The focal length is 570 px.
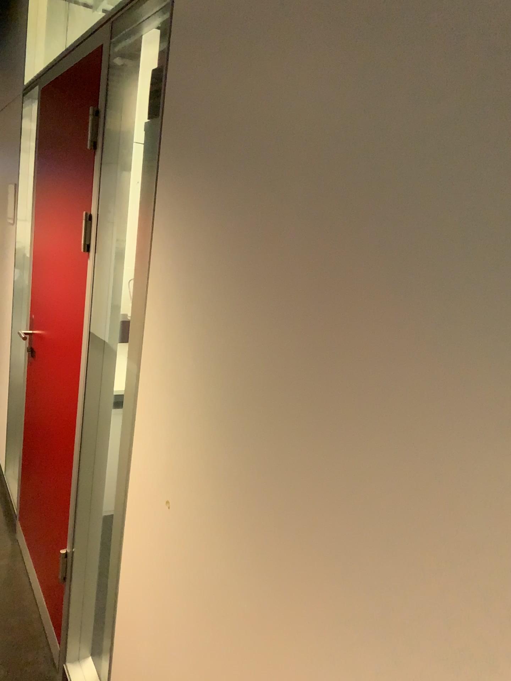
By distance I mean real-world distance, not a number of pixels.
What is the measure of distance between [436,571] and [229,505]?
1.47 feet

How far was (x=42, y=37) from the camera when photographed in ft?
9.19

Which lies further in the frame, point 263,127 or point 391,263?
point 263,127

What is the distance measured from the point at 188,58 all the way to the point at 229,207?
0.39m

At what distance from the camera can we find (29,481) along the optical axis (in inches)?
93.3

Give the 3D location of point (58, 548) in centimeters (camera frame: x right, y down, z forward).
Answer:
(-74, 81, 214)

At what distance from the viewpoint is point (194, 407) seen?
1.08m

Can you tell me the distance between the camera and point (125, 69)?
1636mm

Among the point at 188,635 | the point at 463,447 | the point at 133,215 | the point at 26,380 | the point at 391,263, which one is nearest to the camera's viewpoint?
the point at 463,447

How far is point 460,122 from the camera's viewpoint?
0.56 metres

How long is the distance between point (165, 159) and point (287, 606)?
0.94m

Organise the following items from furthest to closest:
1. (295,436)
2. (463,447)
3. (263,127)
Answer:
(263,127) > (295,436) > (463,447)

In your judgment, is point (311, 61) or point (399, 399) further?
point (311, 61)

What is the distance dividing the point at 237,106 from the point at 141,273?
2.60 ft

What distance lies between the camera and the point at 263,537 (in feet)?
2.82

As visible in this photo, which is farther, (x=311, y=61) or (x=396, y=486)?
(x=311, y=61)

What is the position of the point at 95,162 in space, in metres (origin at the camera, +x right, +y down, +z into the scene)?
(-0.47, -0.51, 1.68)

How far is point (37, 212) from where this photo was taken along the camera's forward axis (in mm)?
2262

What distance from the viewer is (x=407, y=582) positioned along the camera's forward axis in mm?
607

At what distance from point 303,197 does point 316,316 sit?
0.17 metres

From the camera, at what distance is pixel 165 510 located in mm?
1200

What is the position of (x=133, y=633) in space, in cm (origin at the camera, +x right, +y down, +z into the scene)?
(-29, 72, 136)

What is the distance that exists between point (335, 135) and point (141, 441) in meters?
0.88
